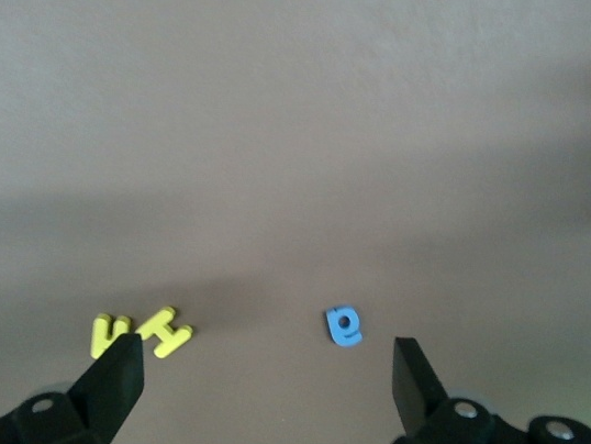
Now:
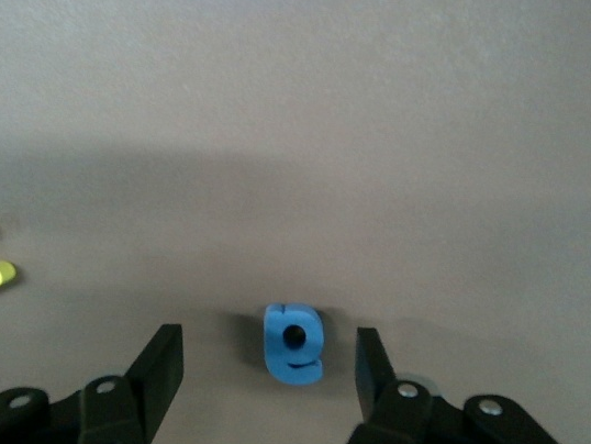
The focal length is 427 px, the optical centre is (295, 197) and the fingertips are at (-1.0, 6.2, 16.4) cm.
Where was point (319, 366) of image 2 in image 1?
[359, 334]
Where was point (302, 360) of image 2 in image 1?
[350, 332]
